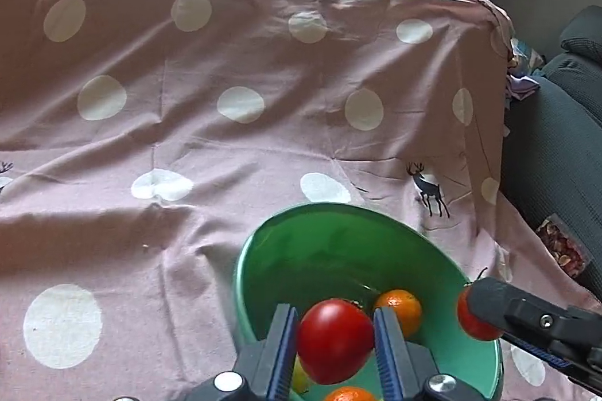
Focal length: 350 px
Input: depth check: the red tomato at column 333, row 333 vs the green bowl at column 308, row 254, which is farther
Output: the green bowl
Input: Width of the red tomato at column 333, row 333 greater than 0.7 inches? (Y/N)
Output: Y
